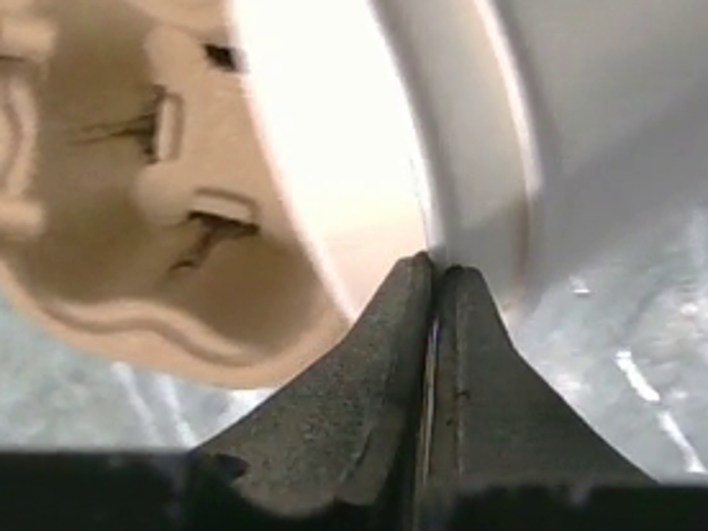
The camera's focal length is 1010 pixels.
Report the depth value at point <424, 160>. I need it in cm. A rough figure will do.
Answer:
The camera is 14cm from point <424, 160>.
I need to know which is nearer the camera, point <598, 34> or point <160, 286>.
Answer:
Point <598, 34> is the nearer one.
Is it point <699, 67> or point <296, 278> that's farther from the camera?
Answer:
The farther one is point <296, 278>.
